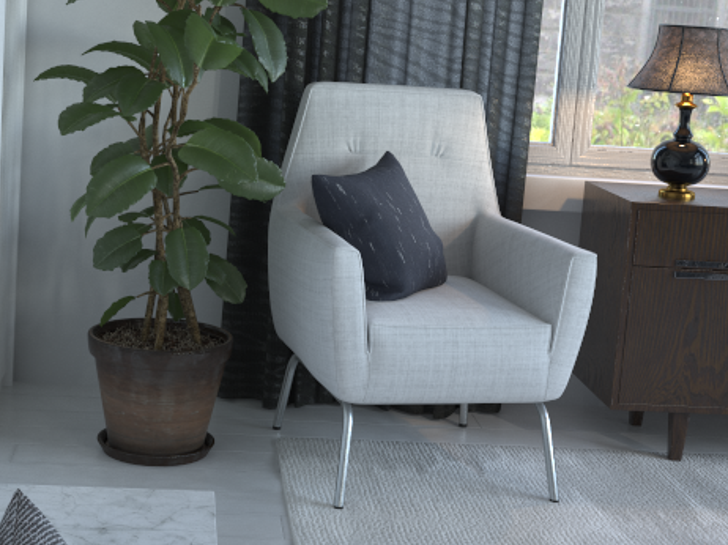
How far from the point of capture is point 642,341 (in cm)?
320

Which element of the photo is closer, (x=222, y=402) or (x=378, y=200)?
(x=378, y=200)

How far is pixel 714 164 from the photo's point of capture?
12.0 feet

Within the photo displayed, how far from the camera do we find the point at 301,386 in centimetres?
348

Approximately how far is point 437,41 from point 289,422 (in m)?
0.98

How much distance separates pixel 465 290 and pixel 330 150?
45cm

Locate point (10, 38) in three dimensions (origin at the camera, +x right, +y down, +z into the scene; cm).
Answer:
(-80, -53, 313)

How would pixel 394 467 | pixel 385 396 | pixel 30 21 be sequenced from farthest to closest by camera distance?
pixel 30 21 > pixel 394 467 > pixel 385 396

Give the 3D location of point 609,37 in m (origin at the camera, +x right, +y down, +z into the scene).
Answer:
(0.63, -0.60, 3.58)

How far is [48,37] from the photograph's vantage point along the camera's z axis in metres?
3.39

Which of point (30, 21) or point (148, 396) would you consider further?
point (30, 21)

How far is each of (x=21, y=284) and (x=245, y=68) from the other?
101 centimetres

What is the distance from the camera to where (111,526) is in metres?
2.22

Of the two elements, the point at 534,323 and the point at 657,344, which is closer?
the point at 534,323

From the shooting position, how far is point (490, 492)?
298 cm

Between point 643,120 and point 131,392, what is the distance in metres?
1.54

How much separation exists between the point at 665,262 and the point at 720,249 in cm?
13

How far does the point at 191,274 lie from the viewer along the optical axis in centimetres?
280

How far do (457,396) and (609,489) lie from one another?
0.45 meters

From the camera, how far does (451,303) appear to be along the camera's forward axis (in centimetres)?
293

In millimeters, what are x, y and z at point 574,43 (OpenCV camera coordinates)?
(533, -582, 3544)

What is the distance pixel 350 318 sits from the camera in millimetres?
2744

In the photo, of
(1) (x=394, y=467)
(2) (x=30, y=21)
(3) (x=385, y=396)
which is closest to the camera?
(3) (x=385, y=396)
